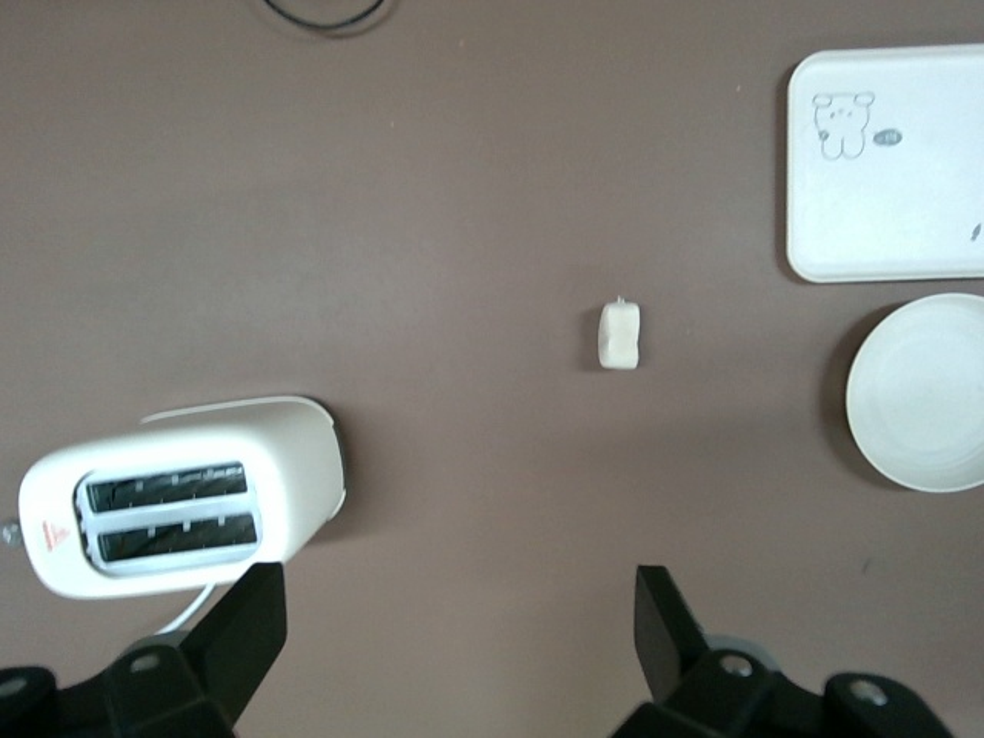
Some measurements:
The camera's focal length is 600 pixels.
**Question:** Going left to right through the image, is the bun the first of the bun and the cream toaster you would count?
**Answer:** no

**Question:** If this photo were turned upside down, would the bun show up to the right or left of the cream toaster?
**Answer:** left

